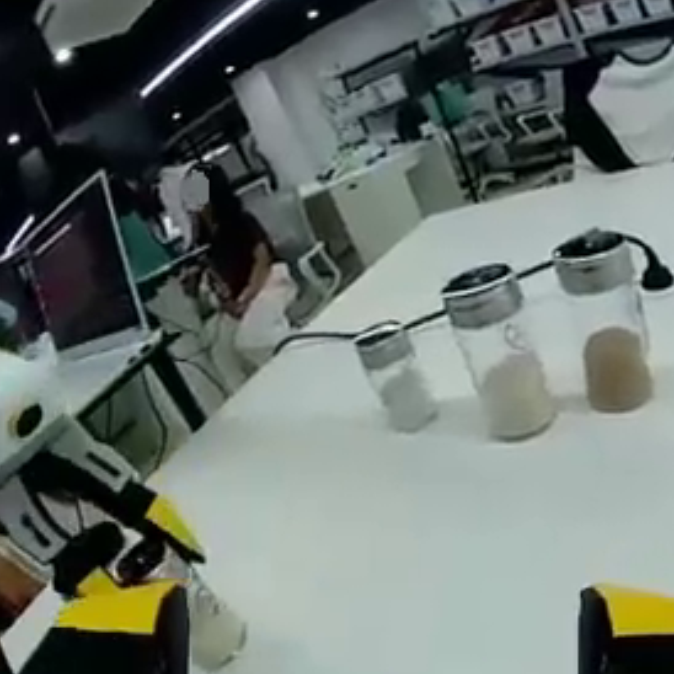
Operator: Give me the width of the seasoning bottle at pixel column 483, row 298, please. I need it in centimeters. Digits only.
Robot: 4.6
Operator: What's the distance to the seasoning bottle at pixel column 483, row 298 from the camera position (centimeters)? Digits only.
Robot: 33.0
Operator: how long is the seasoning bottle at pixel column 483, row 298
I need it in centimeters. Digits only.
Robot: 12.7
